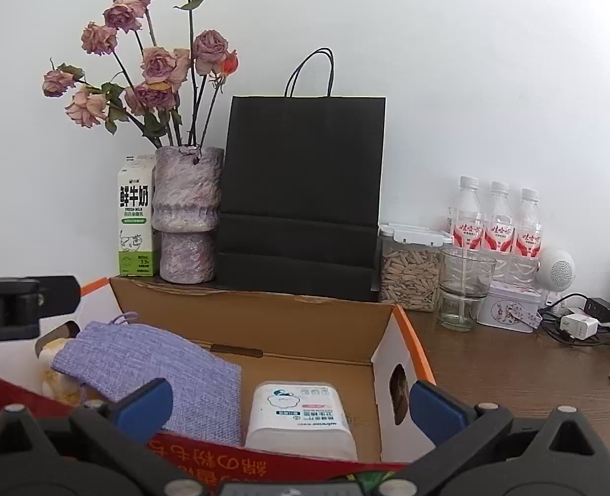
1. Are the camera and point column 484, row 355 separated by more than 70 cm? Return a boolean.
false
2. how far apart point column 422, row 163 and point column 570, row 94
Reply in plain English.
Estimated: 37.5 cm.
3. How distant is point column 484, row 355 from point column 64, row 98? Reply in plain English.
Around 104.6 cm.
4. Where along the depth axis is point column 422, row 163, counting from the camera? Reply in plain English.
About 62.6 cm.
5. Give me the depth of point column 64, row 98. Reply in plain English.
Point column 64, row 98 sits about 73.4 cm away.
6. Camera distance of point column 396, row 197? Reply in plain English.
64.4 cm, roughly.
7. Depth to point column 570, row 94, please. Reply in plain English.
Close to 54.4 cm.
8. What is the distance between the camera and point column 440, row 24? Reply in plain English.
Looks like 57.4 cm.
